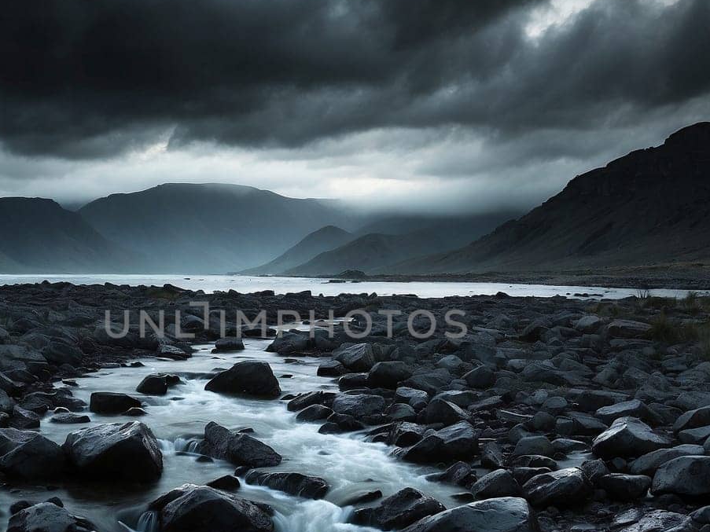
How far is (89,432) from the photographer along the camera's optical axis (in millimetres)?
7198

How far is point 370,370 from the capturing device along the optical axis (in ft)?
42.8

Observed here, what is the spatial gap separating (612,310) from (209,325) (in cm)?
1603

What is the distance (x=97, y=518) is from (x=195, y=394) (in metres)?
6.48

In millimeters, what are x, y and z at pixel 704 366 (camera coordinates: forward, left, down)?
(12137, -6665, 2013)

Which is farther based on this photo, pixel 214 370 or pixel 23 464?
pixel 214 370

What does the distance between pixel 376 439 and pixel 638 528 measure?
173 inches

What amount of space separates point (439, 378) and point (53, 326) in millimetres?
13399

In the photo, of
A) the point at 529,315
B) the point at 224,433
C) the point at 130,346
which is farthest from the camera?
the point at 529,315

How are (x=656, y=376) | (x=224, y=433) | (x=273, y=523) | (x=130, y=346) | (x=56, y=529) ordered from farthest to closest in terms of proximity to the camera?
1. (x=130, y=346)
2. (x=656, y=376)
3. (x=224, y=433)
4. (x=273, y=523)
5. (x=56, y=529)

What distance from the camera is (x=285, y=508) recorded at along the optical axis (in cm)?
652

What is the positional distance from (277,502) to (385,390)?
5.74m

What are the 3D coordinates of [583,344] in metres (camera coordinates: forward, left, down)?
(16.09, -5.86, 2.13)

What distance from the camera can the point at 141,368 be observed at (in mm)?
15111

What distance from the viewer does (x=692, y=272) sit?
81.4m

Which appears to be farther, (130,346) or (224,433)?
(130,346)

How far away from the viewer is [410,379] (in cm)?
1253

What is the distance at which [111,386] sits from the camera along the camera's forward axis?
12467mm

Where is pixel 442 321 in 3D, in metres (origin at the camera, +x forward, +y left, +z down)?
(24.35, -3.44, 2.33)

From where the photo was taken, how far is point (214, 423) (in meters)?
8.73

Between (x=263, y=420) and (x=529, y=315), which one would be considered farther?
(x=529, y=315)

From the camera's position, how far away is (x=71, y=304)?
2705 cm

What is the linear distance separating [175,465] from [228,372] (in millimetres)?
5005
